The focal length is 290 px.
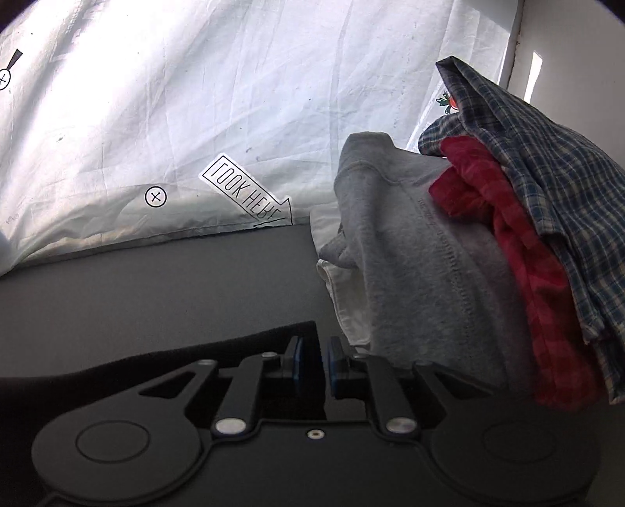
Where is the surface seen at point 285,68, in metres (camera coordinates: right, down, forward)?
(-0.037, -0.228, 0.268)

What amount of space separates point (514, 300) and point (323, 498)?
0.119 metres

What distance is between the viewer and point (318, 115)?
0.325 m

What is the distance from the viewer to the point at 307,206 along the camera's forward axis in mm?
385

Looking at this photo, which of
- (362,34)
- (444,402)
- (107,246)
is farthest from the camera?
(107,246)

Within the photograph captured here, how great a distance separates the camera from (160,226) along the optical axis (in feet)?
1.063

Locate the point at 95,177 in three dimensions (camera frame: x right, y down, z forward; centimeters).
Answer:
(-27.1, -11.4, 26.2)

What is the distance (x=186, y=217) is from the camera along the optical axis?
0.337 metres

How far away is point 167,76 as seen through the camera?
22.2cm

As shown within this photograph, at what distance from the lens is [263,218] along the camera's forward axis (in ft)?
1.210

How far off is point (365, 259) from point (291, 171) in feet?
0.886

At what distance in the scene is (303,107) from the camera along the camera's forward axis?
1.023ft

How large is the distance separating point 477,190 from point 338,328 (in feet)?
0.581

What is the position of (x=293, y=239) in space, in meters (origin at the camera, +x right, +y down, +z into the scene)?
(-0.032, -0.040, 0.360)

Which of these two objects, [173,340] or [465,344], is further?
[173,340]

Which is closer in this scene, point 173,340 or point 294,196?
point 173,340

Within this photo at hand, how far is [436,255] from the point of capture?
0.422 ft

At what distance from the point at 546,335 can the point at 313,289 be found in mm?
231

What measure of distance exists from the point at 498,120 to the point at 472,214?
0.195ft

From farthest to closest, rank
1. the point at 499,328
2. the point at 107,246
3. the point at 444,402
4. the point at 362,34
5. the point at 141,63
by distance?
the point at 107,246, the point at 362,34, the point at 141,63, the point at 499,328, the point at 444,402

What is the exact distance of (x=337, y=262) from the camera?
22.0 cm

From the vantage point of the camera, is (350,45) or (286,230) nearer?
(350,45)

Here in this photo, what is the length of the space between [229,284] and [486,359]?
0.816 feet
